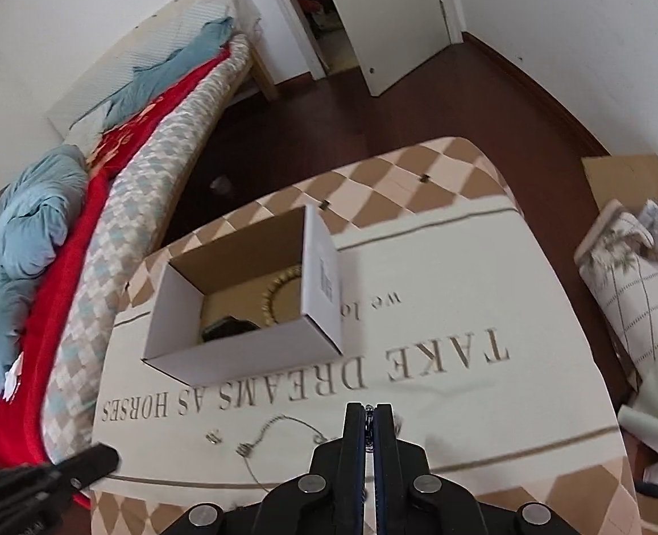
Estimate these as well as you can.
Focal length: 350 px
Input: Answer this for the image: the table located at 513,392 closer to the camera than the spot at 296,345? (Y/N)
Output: Y
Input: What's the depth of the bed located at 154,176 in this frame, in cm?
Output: The bed located at 154,176 sits 79.5 cm from the camera.
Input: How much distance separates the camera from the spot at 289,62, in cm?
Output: Relative to the camera, the spot at 289,62 sits at a depth of 189.2 cm.
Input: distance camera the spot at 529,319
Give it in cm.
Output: In this image, the depth of the spot at 529,319 is roughly 24.4 cm.
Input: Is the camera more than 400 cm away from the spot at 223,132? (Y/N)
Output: N
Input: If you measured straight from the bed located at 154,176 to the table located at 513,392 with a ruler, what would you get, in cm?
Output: distance from the bed located at 154,176 to the table located at 513,392 is roughly 87.9 cm
